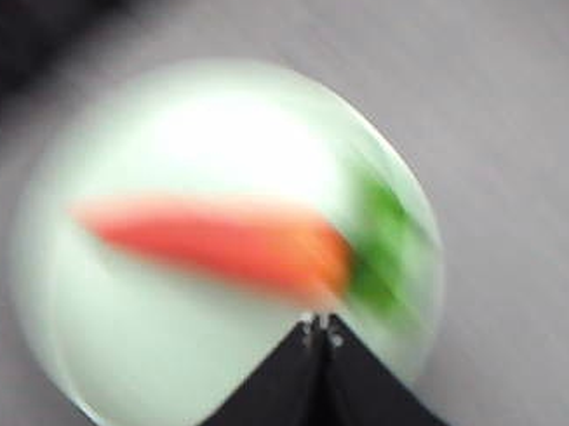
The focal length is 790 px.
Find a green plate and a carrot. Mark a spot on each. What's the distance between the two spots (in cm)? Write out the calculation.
Green plate: pixel (143, 341), depth ≈ 39.9 cm
Carrot: pixel (279, 249), depth ≈ 38.6 cm
Gap in the image plane ≈ 8.4 cm
Depth gap = 39.9 - 38.6 = 1.3 cm
Distance = √(gap in the image plane² + depth gap²) = √(8.4² + 1.3²) = 8.5 cm
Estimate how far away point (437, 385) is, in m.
0.371
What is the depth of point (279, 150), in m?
0.438
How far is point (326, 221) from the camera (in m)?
0.415
